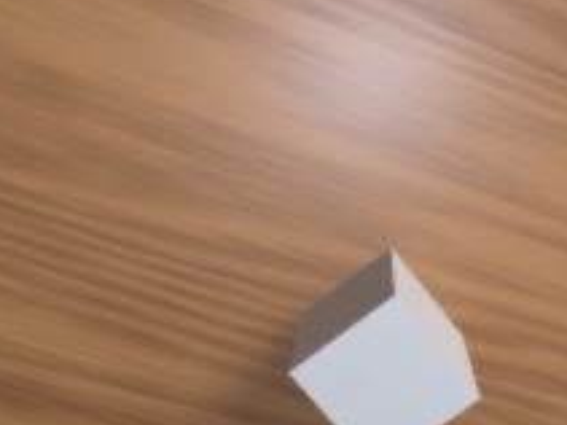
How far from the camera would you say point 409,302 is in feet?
0.631

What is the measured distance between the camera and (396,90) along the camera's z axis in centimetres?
20.7

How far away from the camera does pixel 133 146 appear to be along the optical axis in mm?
220

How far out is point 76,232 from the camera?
0.749ft

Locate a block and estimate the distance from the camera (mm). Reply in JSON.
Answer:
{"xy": [382, 361], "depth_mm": 189}
